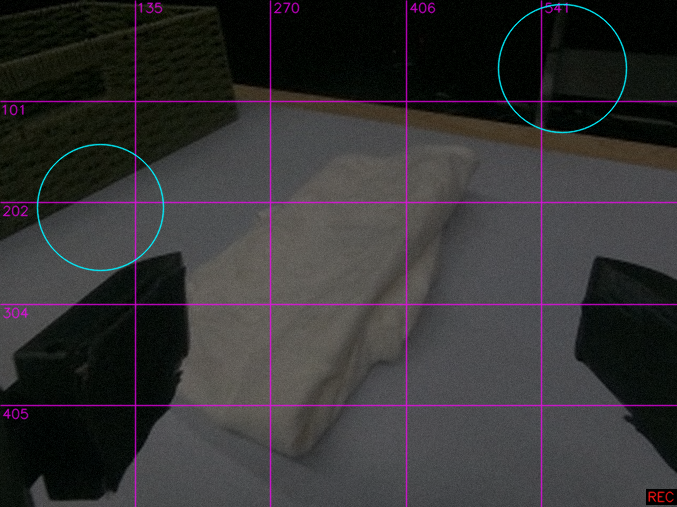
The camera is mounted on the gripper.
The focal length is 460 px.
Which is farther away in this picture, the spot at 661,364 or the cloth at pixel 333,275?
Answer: the cloth at pixel 333,275
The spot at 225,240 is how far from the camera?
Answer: 13.5 inches
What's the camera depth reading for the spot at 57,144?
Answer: 14.9 inches
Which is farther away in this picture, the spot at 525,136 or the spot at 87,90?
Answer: the spot at 87,90
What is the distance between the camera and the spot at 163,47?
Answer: 17.1 inches
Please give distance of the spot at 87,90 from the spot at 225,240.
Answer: 17.6 inches
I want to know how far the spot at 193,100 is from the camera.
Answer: 18.9 inches
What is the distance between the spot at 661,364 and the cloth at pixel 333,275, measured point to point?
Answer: 8.0 inches
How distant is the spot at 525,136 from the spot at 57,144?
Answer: 17.8 inches
